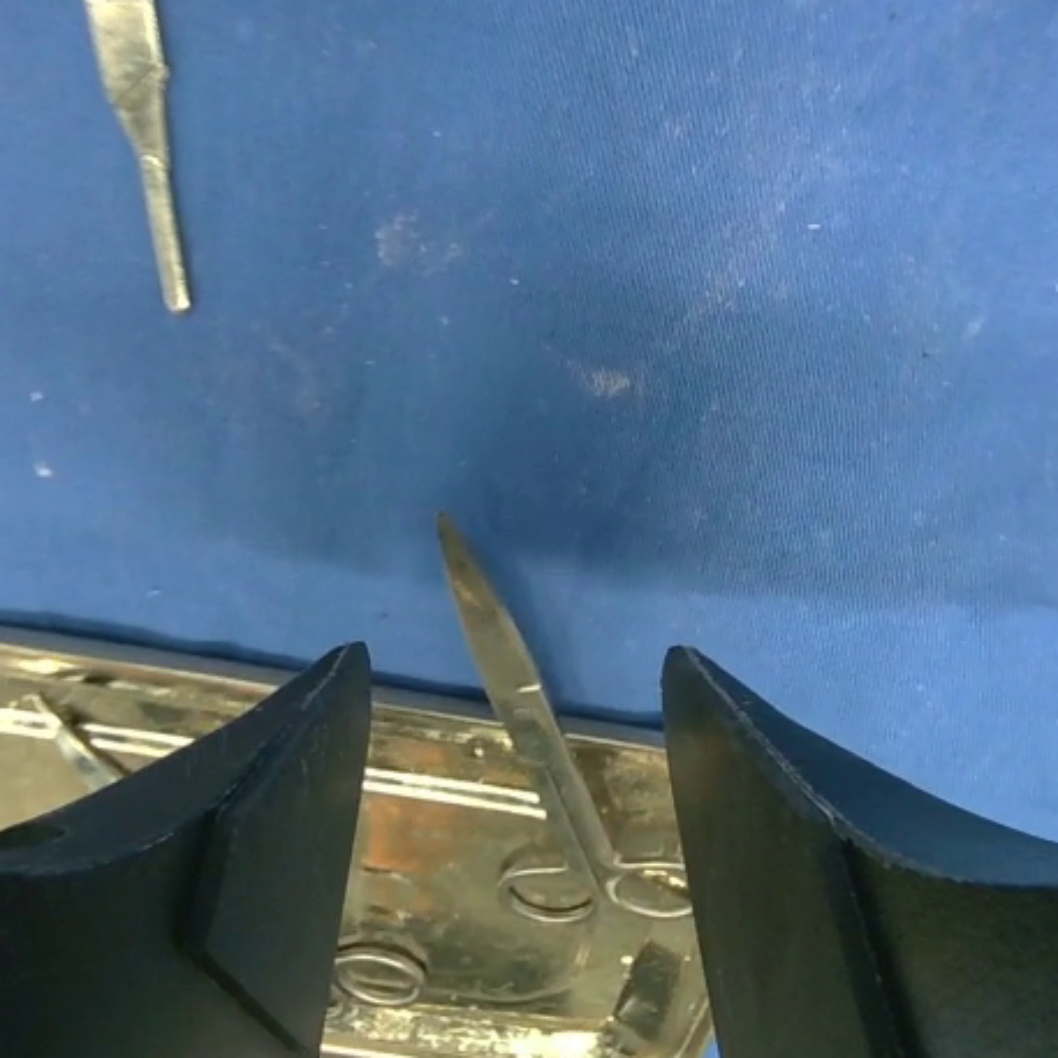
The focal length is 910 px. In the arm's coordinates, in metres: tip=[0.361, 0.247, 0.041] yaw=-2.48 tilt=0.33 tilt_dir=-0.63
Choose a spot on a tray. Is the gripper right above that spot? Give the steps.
Tray: pixel (498, 1047)
Going straight down, the gripper lands at: (527, 590)
Error right in the picture ≈ -0.010 m
Error up in the picture ≈ -0.175 m
Picture right, in the arm's axes = (cos(yaw), sin(yaw)) = (cos(-2.48), sin(-2.48)) = (-0.789, -0.614)
Picture up, in the arm's axes = (-sin(yaw), cos(yaw)) = (0.614, -0.789)
Move = error right × picture right + error up × picture up = -0.010 × (-0.789, -0.614) + (-0.175) × (0.614, -0.789) = (-0.100, 0.144) m
Target = tip + move = (0.361, 0.247) + (-0.100, 0.144) = (0.261, 0.391) m
Distance to move = √((-0.100)² + 0.144²) = 0.175 m
Lined up (within 0.02 m)? 0.175 ≥ 0.02, so no
